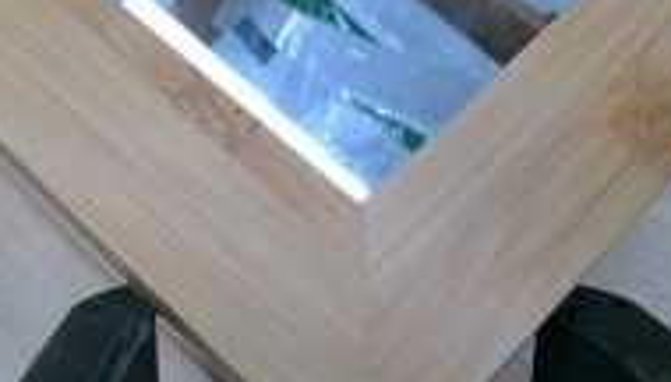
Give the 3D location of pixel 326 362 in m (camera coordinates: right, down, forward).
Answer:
(-0.001, 0.017, 0.077)

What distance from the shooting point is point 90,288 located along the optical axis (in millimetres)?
193

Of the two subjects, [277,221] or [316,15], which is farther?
[316,15]

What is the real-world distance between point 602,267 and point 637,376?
0.403 feet

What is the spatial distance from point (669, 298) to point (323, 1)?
11.2cm

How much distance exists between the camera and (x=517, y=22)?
13.8 cm

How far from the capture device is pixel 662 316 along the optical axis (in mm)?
190

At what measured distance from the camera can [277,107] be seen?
0.141 m

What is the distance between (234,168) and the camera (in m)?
0.085

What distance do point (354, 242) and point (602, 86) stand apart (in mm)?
34

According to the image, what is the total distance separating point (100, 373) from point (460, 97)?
84 mm

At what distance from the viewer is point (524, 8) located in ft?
0.450

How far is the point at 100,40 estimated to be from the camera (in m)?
0.091

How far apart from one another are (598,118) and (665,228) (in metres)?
0.123

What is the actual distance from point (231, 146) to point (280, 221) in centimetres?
1.1

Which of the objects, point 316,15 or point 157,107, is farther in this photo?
point 316,15

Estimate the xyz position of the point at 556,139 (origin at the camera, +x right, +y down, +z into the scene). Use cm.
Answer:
(2.4, -0.5, 8.8)

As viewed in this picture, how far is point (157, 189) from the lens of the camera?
8.4cm

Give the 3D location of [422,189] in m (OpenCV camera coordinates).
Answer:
(0.009, 0.000, 0.085)

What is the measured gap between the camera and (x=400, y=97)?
139mm

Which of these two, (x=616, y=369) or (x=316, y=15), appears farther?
(x=316, y=15)
